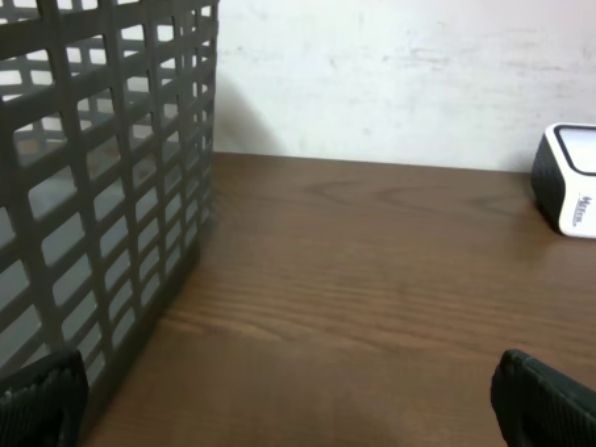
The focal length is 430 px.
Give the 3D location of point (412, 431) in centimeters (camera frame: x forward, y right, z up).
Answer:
(26.7, 7.1, -13.0)

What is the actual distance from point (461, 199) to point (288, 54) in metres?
0.277

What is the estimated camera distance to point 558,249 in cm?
44.2

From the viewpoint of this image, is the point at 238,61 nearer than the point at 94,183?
No

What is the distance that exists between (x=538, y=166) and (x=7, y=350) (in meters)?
0.539

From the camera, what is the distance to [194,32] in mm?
274

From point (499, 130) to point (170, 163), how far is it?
1.487 ft

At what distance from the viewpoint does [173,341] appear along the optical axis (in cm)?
32.1

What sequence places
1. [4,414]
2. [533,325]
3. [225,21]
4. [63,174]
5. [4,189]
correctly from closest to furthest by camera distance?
[4,414], [4,189], [63,174], [533,325], [225,21]

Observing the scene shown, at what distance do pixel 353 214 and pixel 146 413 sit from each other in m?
0.298

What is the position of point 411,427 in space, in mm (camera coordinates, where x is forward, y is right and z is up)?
(268, 71, -128)

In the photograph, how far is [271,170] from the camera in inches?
22.74

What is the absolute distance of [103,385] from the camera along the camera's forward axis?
257 mm

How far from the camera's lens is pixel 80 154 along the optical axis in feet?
0.594

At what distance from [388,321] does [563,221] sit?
251 millimetres

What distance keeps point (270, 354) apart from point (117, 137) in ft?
0.617

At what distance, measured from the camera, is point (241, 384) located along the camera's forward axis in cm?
29.2

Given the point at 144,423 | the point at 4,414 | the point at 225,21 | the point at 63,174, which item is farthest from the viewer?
the point at 225,21

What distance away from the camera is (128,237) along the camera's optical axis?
240mm

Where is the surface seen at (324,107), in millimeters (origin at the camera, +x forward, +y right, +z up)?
(560, 34, 153)

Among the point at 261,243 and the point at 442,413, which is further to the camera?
the point at 261,243

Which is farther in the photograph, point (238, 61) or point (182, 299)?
point (238, 61)

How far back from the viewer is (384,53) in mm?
517
